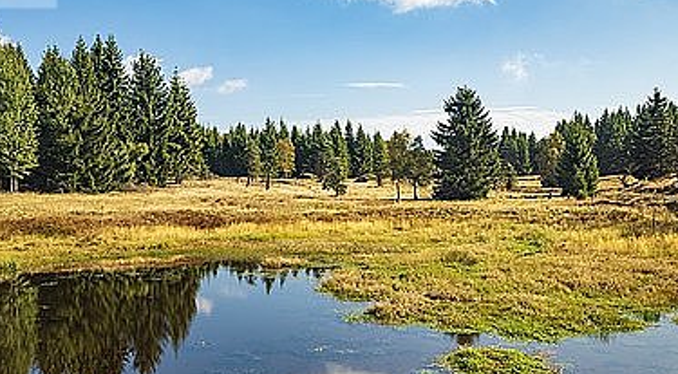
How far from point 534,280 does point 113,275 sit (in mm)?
18907

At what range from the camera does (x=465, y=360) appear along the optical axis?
1682 centimetres

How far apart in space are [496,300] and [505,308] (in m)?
0.97

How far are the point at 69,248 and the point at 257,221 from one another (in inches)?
590

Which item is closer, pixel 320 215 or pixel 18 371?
pixel 18 371

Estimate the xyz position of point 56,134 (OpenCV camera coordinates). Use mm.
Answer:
(-33295, -6180, 74215)

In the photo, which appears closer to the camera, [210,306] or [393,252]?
[210,306]

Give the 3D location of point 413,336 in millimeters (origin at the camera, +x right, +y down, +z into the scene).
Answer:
(2259, 4587, 19563)

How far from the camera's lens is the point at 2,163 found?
236 ft

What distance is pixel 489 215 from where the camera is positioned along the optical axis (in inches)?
2082

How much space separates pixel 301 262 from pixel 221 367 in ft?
53.2

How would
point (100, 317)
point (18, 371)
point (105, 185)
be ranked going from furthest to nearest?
point (105, 185) > point (100, 317) > point (18, 371)

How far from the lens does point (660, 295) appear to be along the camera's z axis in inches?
931

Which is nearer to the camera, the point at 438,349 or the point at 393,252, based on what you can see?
the point at 438,349

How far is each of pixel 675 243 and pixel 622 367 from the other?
62.1 feet

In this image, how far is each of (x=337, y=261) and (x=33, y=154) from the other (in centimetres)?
5470

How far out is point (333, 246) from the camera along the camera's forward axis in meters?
38.1

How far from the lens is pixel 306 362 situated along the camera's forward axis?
17696mm

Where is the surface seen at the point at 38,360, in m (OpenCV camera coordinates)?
(-8.46, 4.89, 17.84)

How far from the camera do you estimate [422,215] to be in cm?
5172

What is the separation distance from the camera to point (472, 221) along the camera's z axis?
160ft

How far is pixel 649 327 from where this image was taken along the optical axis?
66.5 ft

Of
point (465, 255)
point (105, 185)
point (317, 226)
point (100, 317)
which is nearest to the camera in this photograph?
point (100, 317)
